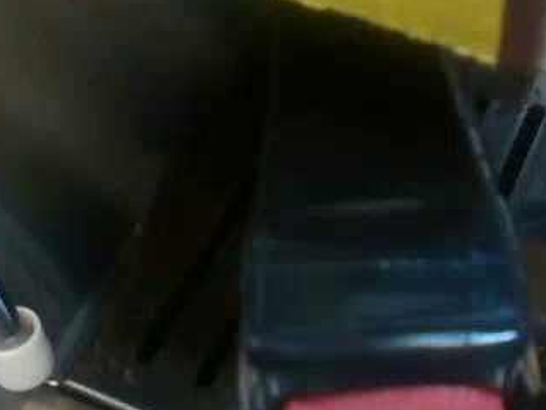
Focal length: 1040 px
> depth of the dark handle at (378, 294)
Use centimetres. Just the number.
9.1
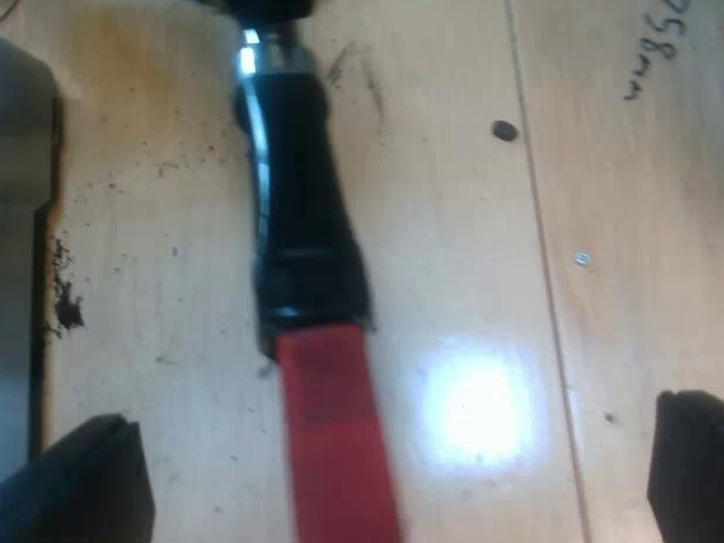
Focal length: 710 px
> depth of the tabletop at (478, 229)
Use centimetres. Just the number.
33.4
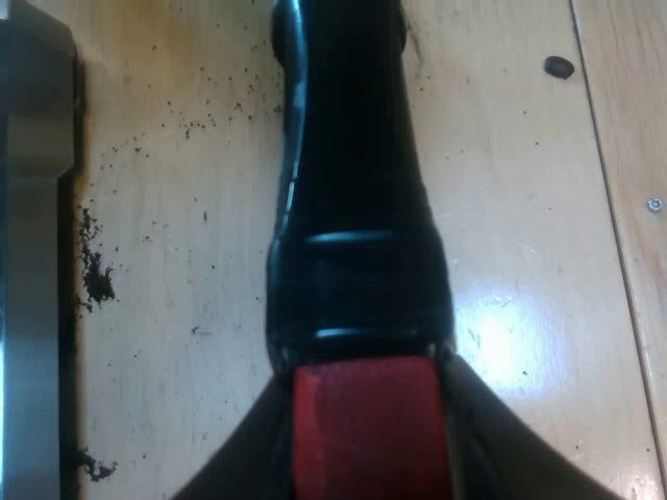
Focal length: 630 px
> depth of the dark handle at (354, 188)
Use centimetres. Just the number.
10.6
